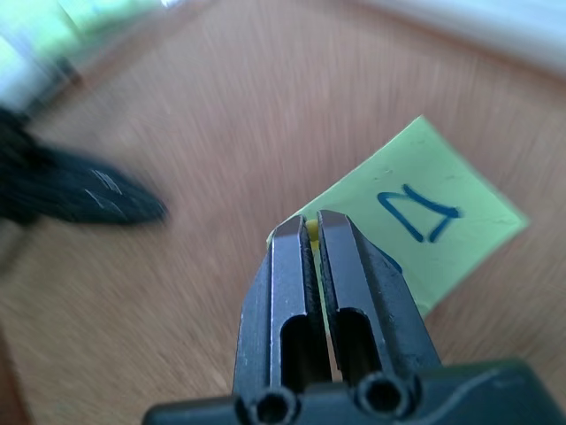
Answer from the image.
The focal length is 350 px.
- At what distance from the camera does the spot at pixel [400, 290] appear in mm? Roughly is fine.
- The spot at pixel [400, 290] is at a depth of 68 millimetres.
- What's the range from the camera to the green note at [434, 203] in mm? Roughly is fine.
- The estimated depth of the green note at [434, 203] from the camera is 136 millimetres.
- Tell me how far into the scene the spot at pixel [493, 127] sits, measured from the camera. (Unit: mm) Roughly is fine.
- Relative to the camera, the spot at pixel [493, 127] sits at a depth of 154 millimetres.
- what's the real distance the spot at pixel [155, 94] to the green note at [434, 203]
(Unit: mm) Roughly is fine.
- The actual distance between the spot at pixel [155, 94] and the green note at [434, 203] is close to 174 millimetres.
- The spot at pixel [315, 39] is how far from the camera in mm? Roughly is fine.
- The z-distance from the camera to the spot at pixel [315, 39] is 207 millimetres.
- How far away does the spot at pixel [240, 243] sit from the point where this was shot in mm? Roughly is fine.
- Seen from the camera, the spot at pixel [240, 243] lies at a depth of 155 millimetres.
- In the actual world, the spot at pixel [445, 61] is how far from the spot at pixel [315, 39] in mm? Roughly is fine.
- Going straight from the spot at pixel [445, 61] to the spot at pixel [315, 39] covers 75 millimetres.
